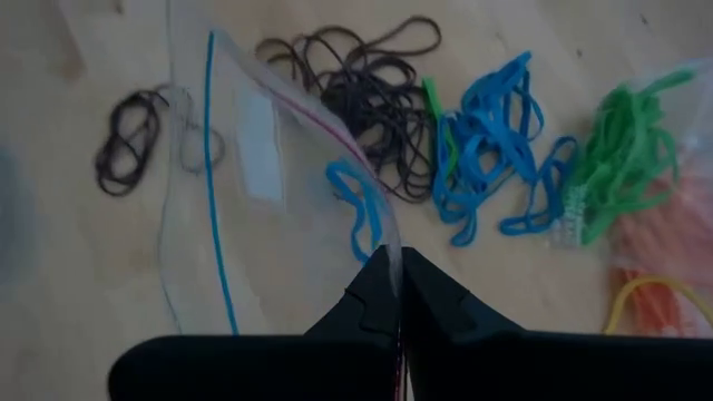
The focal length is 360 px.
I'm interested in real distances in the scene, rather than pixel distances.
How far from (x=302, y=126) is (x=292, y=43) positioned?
0.067 metres

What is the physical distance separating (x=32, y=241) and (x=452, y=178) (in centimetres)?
28.8

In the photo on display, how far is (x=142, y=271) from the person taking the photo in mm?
238

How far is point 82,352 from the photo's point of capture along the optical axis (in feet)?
0.737

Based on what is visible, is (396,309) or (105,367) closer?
(396,309)

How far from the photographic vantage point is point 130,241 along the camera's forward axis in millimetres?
242

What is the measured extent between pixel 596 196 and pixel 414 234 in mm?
121

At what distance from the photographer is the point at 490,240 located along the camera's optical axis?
256 millimetres

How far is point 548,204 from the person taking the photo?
10.22 inches

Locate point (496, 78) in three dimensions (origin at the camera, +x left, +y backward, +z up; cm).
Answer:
(-10.4, -27.4, 9.5)

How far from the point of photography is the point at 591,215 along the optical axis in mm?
238

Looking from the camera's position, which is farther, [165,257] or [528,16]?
[528,16]

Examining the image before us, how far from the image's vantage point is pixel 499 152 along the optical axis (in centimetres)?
25.7

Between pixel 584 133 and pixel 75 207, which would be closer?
pixel 75 207

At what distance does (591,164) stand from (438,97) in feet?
0.379

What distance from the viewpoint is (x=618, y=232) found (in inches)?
9.75

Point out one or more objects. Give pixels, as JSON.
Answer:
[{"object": "clear zip bag", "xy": [233, 167]}]

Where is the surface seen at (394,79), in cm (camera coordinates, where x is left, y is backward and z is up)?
(-2.8, -27.9, 9.5)
